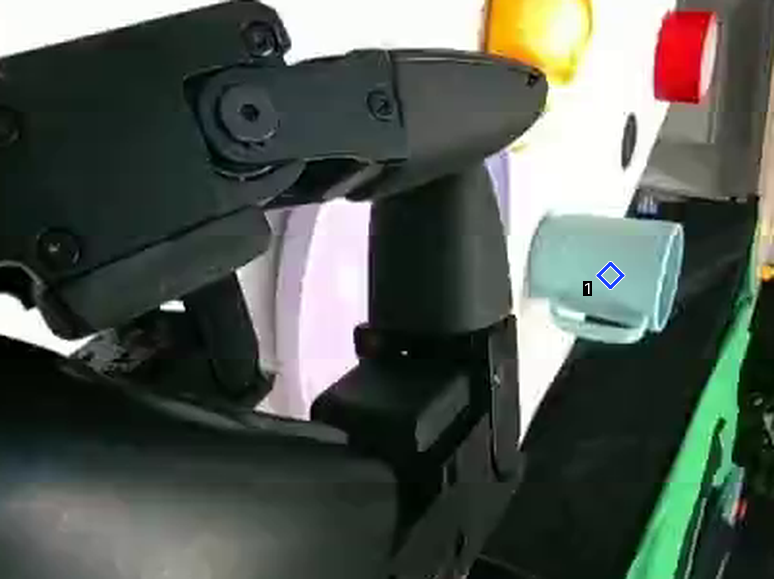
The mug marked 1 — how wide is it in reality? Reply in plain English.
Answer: Probably around 0.109 m.
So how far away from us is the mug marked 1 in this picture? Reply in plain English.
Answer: Somewhere near 0.520 m.
